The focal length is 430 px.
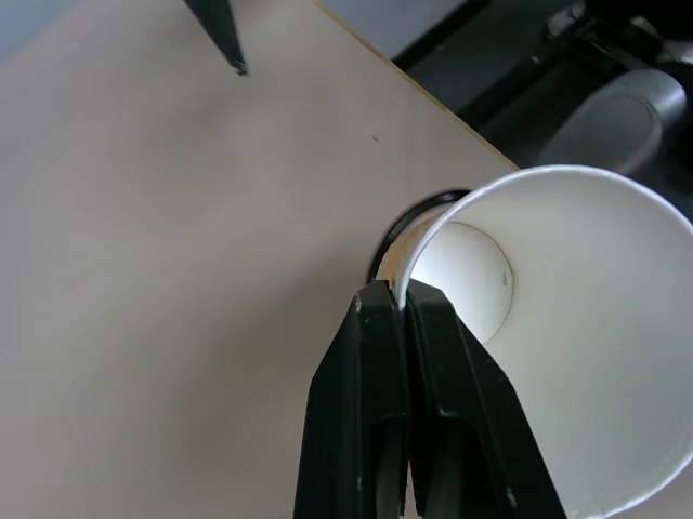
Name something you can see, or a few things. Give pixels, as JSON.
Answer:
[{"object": "paper cup", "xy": [574, 358]}]

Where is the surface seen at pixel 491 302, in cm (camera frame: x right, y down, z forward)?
(5.4, 1.5, 16.2)

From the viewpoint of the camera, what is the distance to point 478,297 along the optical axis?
0.161 metres

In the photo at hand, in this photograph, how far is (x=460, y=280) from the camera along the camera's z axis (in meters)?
0.159

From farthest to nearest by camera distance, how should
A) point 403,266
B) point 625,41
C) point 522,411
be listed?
point 625,41, point 403,266, point 522,411

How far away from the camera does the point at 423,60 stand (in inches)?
38.15

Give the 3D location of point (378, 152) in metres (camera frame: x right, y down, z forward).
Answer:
(0.024, -0.085, 0.332)

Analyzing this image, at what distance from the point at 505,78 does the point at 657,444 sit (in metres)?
0.929

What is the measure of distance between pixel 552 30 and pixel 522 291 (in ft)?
3.094

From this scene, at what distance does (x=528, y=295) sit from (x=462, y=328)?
0.313ft

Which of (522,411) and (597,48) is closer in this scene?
(522,411)

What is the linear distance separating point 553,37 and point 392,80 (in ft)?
2.401

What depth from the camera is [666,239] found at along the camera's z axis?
0.090 meters

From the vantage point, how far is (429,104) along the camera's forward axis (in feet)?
1.090

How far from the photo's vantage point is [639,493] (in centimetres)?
8.5

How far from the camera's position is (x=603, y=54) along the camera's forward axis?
84.0cm

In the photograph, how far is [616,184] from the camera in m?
0.083

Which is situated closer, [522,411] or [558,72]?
[522,411]
